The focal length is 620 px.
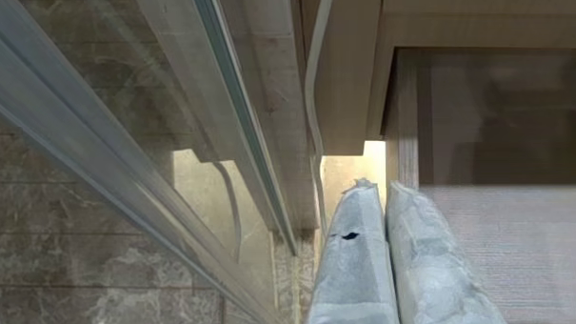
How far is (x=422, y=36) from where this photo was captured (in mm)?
479

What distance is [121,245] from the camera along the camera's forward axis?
849 mm

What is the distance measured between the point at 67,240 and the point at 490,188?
0.57 metres

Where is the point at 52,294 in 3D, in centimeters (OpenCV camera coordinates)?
(-31.4, 17.9, 83.1)

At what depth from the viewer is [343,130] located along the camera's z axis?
2.069 ft

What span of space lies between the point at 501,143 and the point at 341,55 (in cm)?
22.8

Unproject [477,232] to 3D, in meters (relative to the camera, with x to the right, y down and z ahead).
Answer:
(0.189, 0.071, 0.604)

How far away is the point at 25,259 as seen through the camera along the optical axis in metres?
0.85

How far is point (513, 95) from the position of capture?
647 mm

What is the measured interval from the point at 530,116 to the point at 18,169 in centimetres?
68.6

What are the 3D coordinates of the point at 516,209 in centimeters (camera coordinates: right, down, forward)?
(23.0, 4.7, 60.8)

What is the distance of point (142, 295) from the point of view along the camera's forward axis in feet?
2.71

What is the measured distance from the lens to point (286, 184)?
1.998 ft

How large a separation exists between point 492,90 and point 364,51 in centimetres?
22.1

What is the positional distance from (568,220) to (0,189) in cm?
74.2

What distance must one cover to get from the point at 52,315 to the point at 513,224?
596 mm

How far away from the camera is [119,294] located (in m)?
0.83

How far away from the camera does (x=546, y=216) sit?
0.60 metres
